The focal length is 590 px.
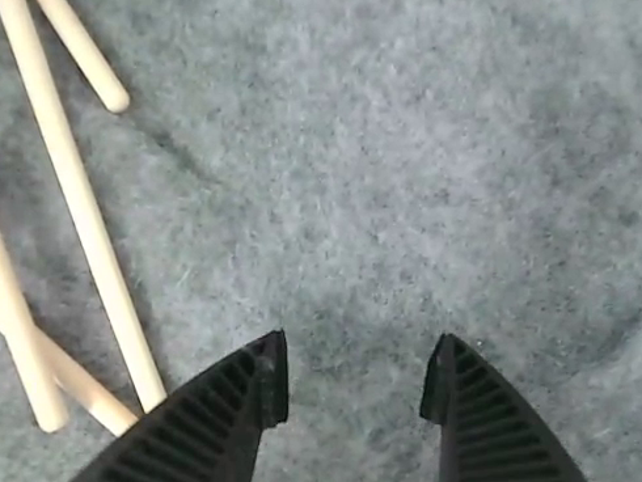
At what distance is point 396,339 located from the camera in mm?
147

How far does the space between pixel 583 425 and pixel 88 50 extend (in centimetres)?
15.3

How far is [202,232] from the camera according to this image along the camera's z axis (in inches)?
5.55

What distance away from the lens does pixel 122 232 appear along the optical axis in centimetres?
13.9

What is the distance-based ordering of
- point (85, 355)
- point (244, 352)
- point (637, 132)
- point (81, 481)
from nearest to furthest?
point (81, 481) < point (244, 352) < point (85, 355) < point (637, 132)

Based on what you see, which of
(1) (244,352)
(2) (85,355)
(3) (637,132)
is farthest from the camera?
(3) (637,132)

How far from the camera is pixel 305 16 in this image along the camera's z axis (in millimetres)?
146

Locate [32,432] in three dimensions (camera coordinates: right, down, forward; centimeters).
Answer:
(-6.6, 4.4, 13.5)

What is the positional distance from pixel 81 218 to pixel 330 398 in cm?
7.2

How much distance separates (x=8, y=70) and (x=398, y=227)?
0.319ft

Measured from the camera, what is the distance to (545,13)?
0.155 metres

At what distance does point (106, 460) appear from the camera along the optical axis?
87 mm

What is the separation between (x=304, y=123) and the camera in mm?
146

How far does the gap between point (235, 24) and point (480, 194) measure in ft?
0.243

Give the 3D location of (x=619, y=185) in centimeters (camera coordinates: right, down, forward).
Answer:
(8.0, -1.5, 15.8)

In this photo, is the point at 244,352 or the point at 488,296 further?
the point at 488,296

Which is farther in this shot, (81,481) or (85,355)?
(85,355)

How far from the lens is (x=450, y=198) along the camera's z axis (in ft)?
0.495

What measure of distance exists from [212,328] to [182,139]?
0.046 m

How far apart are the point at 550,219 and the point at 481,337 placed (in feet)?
0.119

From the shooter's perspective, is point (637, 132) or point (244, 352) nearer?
point (244, 352)

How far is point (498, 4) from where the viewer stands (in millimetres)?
153

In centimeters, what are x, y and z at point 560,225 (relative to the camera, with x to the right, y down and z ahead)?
(6.3, -0.4, 15.5)
